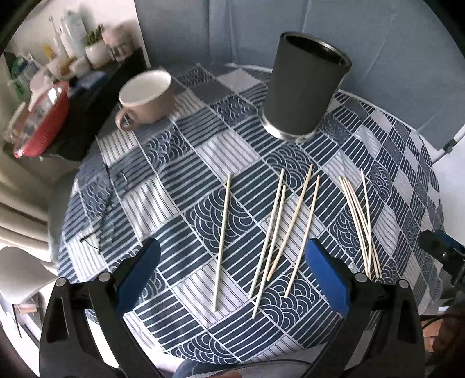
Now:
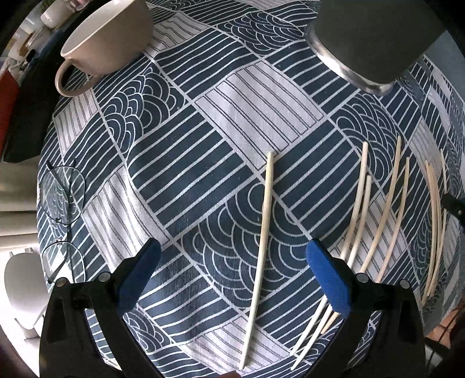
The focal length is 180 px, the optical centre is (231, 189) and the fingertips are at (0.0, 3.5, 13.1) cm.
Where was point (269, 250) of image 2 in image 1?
[228, 219]
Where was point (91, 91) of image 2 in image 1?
[132, 131]
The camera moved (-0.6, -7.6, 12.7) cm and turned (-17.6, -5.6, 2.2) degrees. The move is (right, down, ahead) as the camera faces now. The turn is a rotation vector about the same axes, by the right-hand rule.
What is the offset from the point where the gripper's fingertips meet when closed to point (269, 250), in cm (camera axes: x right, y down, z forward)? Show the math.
Same point in image 1: (228, 219)
Lens distortion: small
With the camera's turn undone = (228, 219) rotated by (17.6, 5.6, -2.2) degrees = (246, 163)
Shift in y = 163 - 250 = -87 px
Pixels from centre = 163 - 189 = -26 px
Depth = (focal length * move down - pixels from centre * move ahead) / shift = (180 * (-7.6) - (-26) * 12.7) / (-87) = (-1368 - (-330.2)) / (-87) = -1037.8 / (-87) = 11.9 cm
Right of the camera ≈ 2.7 cm
Down from the camera ≈ 4.3 cm
Offset = (right, down, depth) - fingertips = (2.7, 4.3, 11.9) - (0.0, 3.5, 13.1) = (2.7, 0.8, -1.2) cm
Is that point where the fingertips would close? maybe
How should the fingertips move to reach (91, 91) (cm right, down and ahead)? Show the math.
Same point in image 1: (132, 131)
Lens distortion: too large to triangulate
Depth by eye ≈ 13.7 cm
Right of the camera ≈ -16.3 cm
Down from the camera ≈ -11.5 cm
Offset = (right, down, depth) - fingertips = (-16.3, -11.5, 13.7) - (0.0, 3.5, 13.1) = (-16.3, -15.0, 0.6) cm
Is that point where the fingertips would close? no
